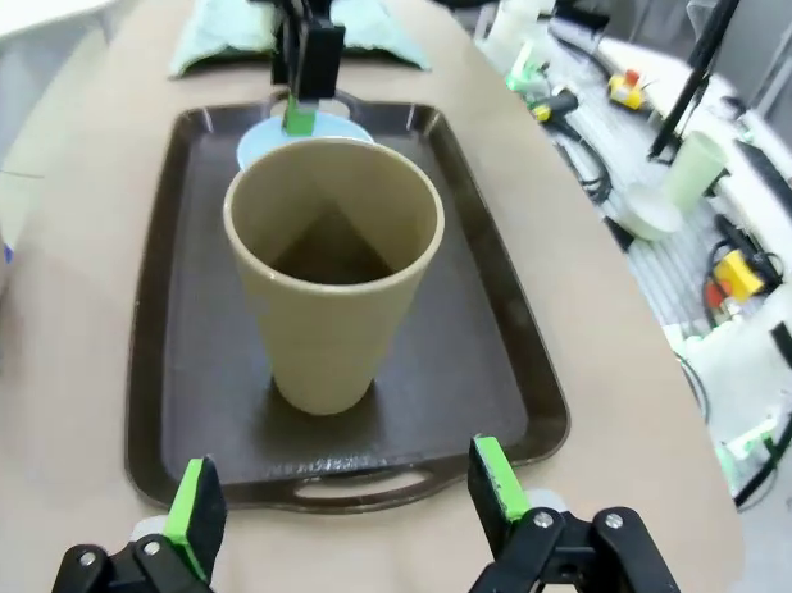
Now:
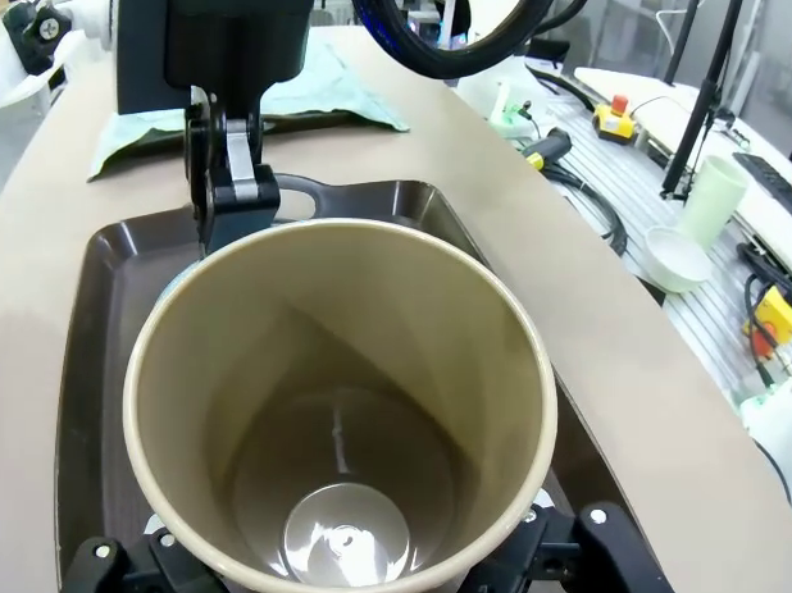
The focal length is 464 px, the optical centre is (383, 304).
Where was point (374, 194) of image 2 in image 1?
[395, 110]
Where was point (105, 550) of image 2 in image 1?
on the gripper
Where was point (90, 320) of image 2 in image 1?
[176, 171]
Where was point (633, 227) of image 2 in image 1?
[618, 180]
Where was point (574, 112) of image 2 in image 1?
[592, 79]
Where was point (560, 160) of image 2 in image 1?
[566, 117]
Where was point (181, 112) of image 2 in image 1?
[247, 33]
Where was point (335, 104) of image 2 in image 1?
[375, 42]
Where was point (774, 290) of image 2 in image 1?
[735, 253]
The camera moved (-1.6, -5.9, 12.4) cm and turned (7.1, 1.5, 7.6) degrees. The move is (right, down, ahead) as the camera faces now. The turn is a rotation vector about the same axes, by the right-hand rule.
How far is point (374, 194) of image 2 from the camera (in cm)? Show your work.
Match in image 1: (395, 110)
Lens distortion: too large to triangulate
Estimated depth ≈ 37.9 cm
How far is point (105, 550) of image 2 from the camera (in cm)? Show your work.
Match in image 1: it moves with the camera, so can't triangulate
Estimated depth ≈ 8.0 cm
